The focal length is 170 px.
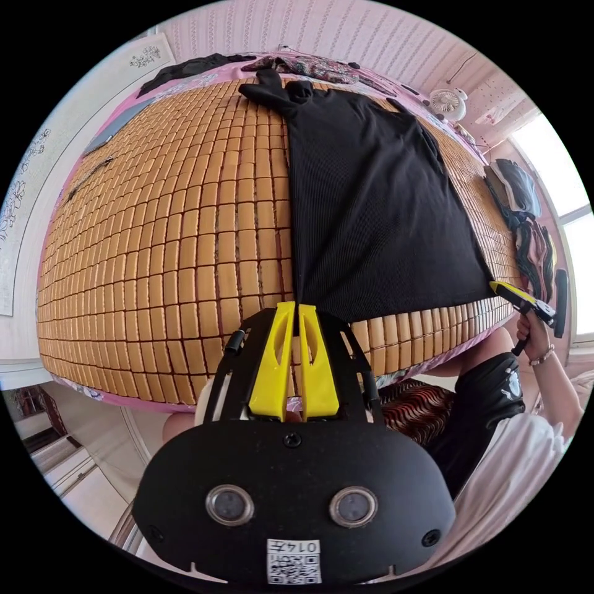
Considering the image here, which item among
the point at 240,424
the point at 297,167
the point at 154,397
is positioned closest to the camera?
the point at 240,424

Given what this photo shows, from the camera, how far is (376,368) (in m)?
0.206

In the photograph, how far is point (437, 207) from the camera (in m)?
0.252

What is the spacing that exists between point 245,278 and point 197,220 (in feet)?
0.340

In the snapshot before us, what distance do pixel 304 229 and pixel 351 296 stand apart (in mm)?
100

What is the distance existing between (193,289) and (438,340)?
1.187ft

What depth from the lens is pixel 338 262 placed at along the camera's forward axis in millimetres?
204

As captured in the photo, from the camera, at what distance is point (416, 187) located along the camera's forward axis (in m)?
0.247

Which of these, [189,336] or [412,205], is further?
[412,205]

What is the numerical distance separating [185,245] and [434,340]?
38.1cm

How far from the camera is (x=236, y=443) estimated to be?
43mm

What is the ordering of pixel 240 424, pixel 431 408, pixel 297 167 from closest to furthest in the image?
1. pixel 240 424
2. pixel 297 167
3. pixel 431 408

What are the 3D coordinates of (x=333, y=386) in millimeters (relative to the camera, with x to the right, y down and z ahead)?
(15, 35, 68)

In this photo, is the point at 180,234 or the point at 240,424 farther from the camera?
the point at 180,234

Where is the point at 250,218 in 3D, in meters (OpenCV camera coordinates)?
(-0.060, -0.106, 0.198)

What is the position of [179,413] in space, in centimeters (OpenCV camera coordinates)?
(-16.0, 15.0, 17.4)

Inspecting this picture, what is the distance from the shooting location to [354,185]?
0.220 m

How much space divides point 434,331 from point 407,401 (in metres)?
0.235

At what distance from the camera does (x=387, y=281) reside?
0.215m

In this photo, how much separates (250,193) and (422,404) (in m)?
0.543

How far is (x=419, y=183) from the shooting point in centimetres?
25.2

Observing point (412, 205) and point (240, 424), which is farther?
point (412, 205)

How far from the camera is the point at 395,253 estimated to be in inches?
8.66
